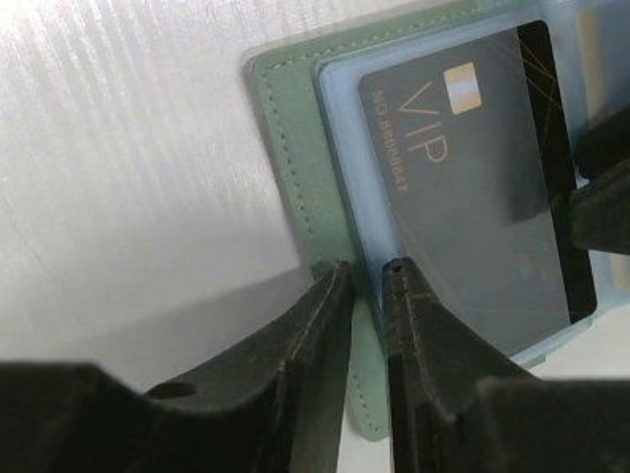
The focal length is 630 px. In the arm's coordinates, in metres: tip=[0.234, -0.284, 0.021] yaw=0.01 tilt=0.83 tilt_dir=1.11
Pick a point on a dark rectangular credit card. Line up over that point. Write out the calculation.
Dark rectangular credit card: pixel (466, 118)
Going straight down, the gripper lands at: (356, 270)
Error right in the picture: about 0.028 m
Error up in the picture: about 0.037 m
Picture right, in the arm's axes = (cos(yaw), sin(yaw)) = (cos(0.01), sin(0.01)) = (1.000, 0.010)
Picture up, in the arm's axes = (-sin(yaw), cos(yaw)) = (-0.010, 1.000)
Move = error right * picture right + error up * picture up = 0.028 * (1.000, 0.010) + 0.037 * (-0.010, 1.000) = (0.028, 0.037) m
Goal = tip + move = (0.234, -0.284) + (0.028, 0.037) = (0.262, -0.247) m
Distance to move = sqrt(0.028^2 + 0.037^2) = 0.046 m
Lined up before moving (within 0.02 m)? 0.046 >= 0.02, so no
